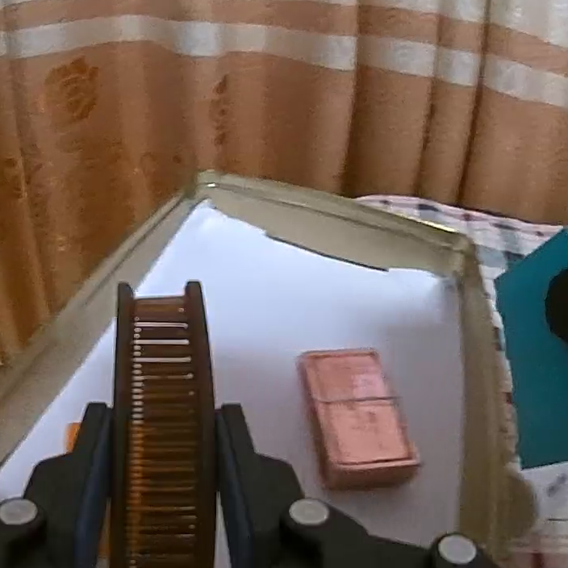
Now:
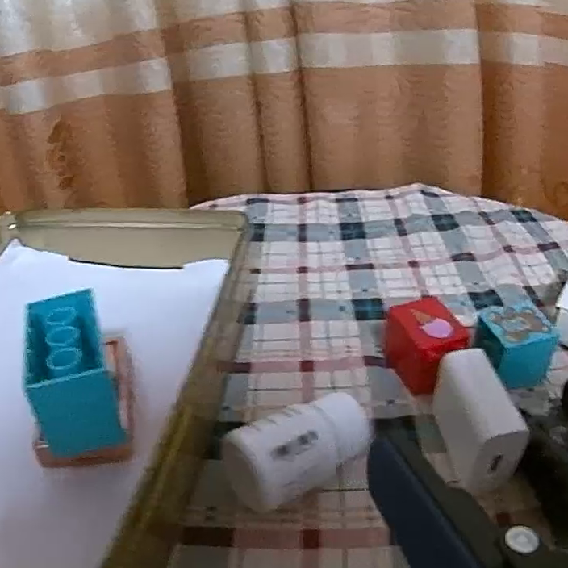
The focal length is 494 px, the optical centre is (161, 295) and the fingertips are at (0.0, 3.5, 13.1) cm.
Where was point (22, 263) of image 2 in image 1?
[211, 228]
